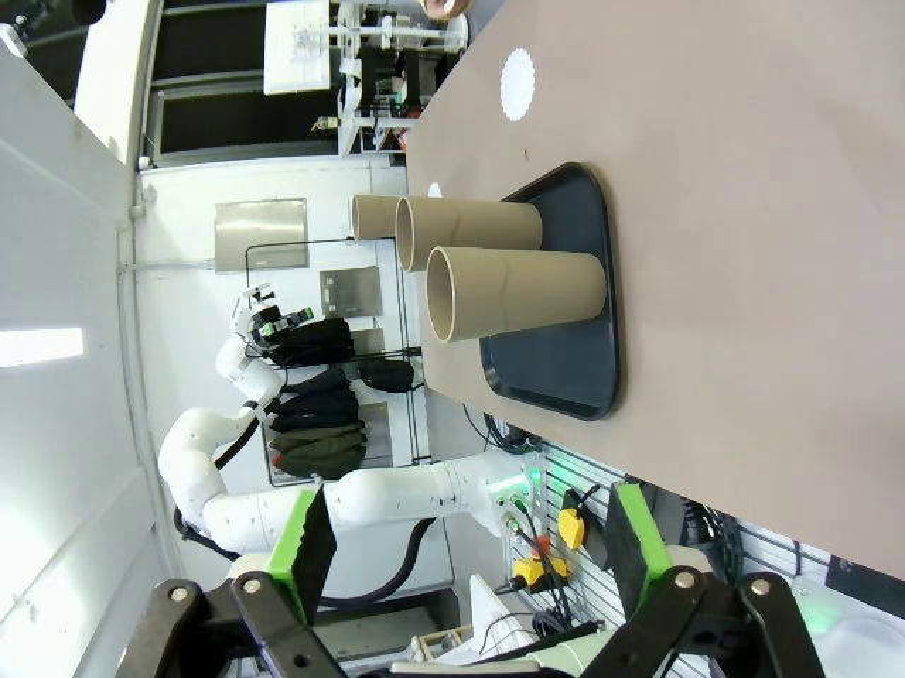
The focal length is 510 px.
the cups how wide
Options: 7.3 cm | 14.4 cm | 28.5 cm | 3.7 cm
7.3 cm
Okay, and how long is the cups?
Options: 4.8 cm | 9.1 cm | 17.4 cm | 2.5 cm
17.4 cm
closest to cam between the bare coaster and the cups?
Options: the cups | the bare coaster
the cups
